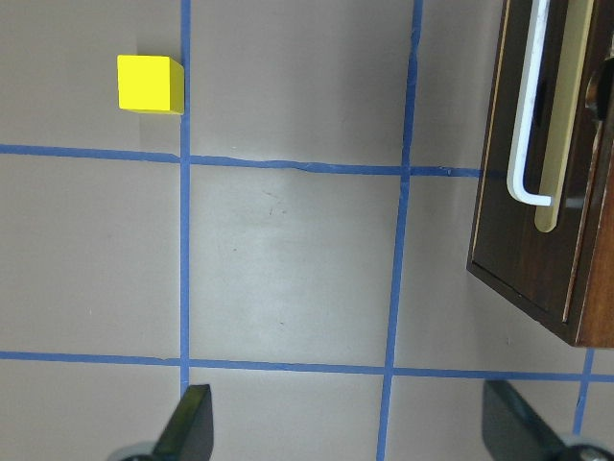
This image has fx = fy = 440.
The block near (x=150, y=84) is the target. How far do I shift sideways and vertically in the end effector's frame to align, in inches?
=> 6in left, 7in up
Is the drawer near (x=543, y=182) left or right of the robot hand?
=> right
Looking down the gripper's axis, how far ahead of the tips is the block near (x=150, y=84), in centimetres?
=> 28cm
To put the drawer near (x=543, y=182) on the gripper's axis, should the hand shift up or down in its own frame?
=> up
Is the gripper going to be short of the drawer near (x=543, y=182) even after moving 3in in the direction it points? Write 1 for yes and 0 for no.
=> 1
